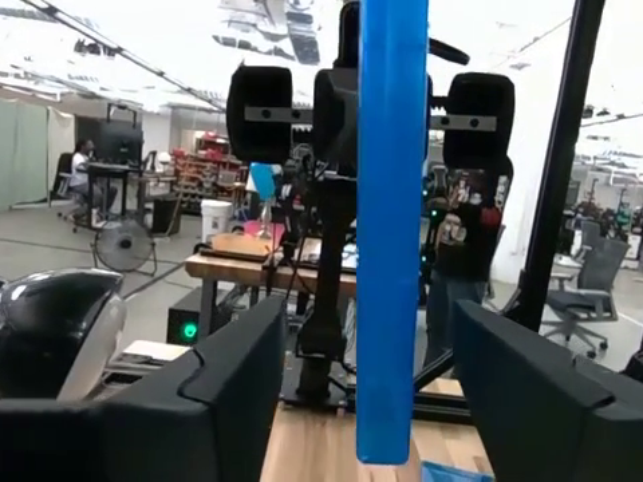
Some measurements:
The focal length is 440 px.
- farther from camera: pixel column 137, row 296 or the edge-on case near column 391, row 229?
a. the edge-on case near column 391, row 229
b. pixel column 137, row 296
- b
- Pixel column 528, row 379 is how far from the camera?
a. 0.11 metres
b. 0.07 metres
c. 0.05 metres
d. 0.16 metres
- b
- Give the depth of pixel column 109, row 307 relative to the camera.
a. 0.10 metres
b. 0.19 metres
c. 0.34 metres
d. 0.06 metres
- c
